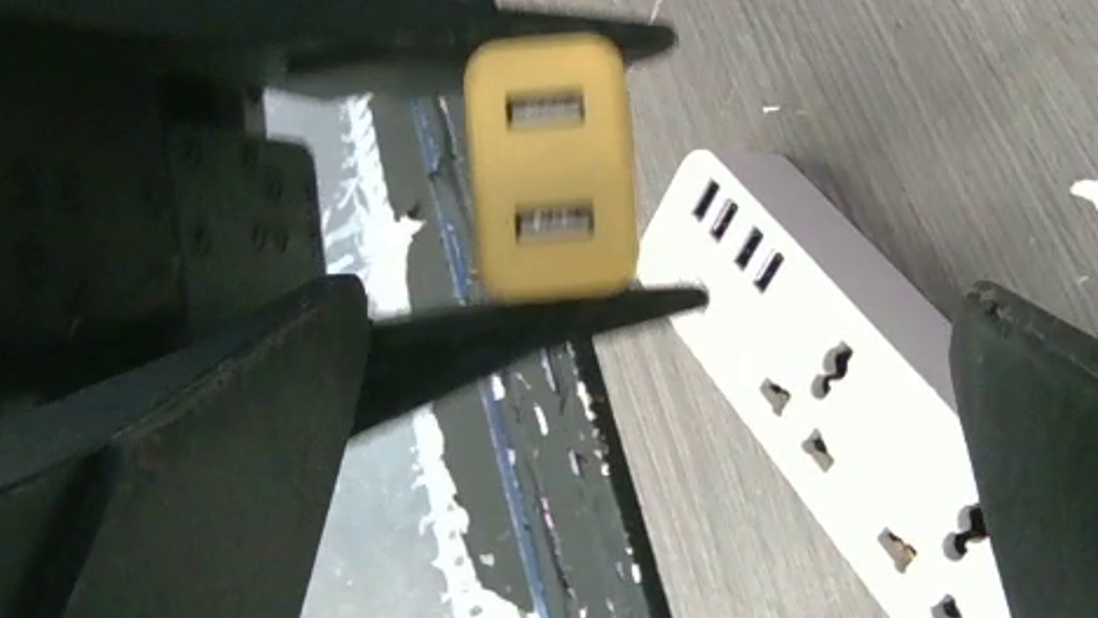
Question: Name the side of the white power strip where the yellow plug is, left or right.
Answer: Left

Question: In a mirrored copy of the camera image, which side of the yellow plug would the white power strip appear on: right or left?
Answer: Left

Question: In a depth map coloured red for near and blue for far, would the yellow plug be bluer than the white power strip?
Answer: No

